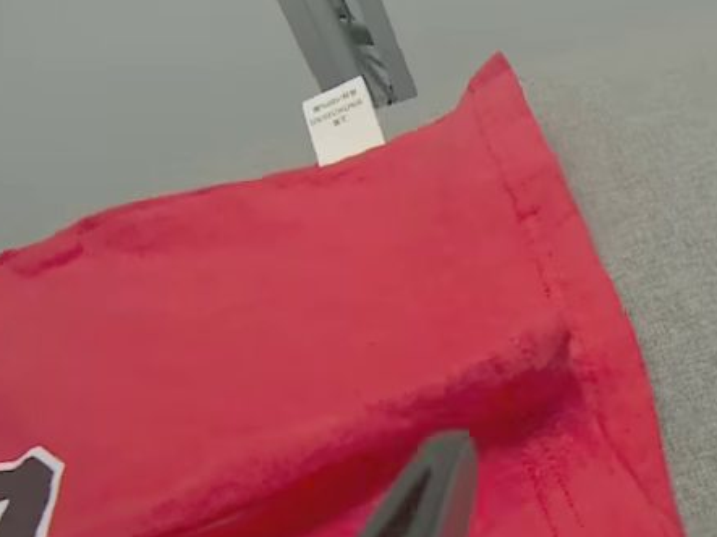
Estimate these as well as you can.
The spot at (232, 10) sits 671 mm from the camera.
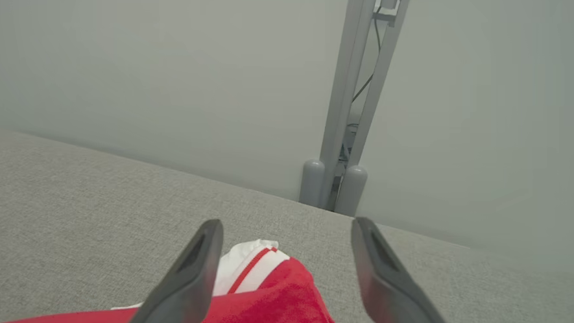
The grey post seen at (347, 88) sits 493 mm from the camera.
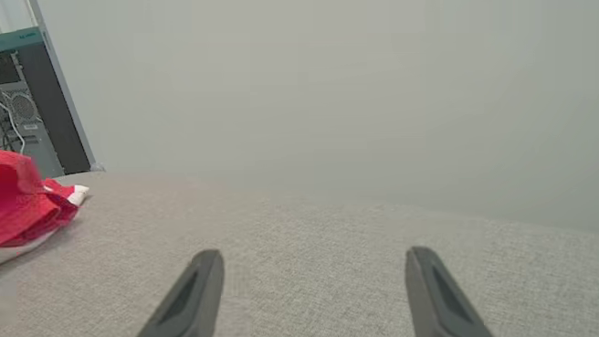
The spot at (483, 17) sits 503 mm from the camera.
